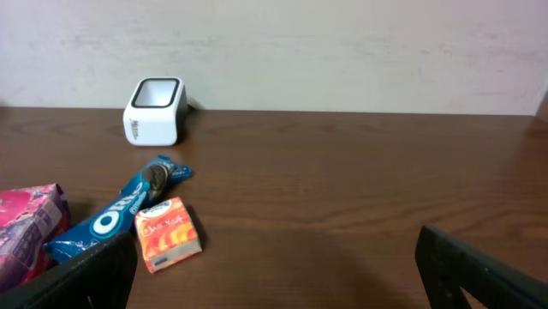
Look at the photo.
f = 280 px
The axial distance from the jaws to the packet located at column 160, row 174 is 24 cm.
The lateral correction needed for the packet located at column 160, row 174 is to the left.
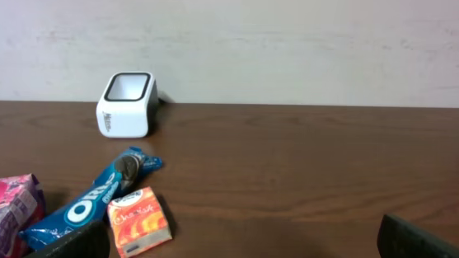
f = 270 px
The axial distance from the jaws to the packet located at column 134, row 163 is 24 cm.
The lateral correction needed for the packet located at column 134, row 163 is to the left.
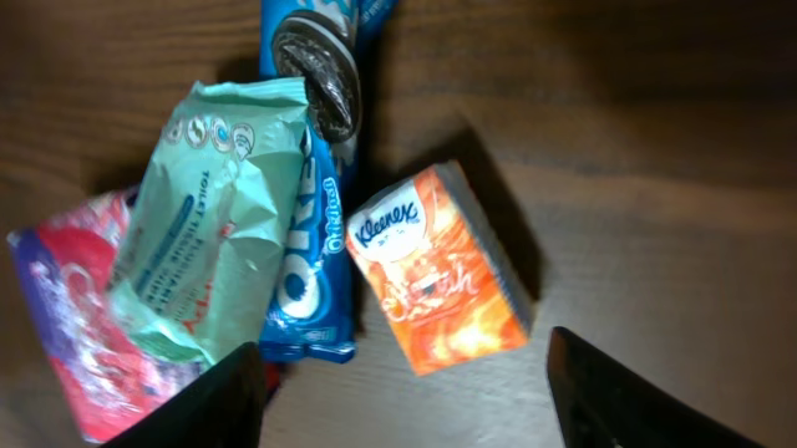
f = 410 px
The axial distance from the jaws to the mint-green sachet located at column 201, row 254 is 6 cm.
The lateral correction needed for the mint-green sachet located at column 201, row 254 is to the left.
